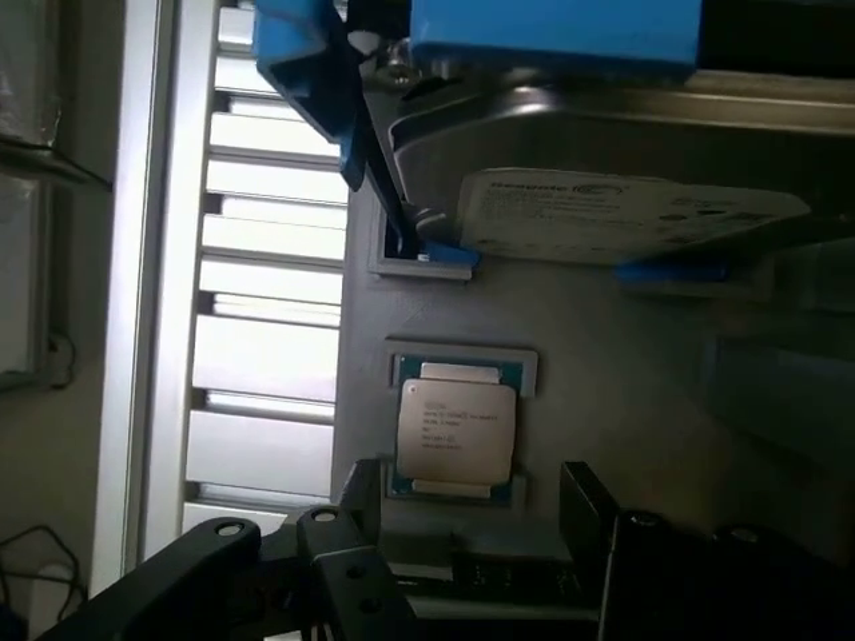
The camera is 206 millimetres above the table.
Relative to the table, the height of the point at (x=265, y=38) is 158 millimetres.
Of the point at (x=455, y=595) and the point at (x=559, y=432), the point at (x=455, y=595) is higher.
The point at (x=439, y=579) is 25 millimetres above the table.
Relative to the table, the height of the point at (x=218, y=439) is 0 millimetres.
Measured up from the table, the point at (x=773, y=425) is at 39 millimetres.
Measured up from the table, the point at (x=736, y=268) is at 32 millimetres.
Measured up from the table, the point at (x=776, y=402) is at 40 millimetres.
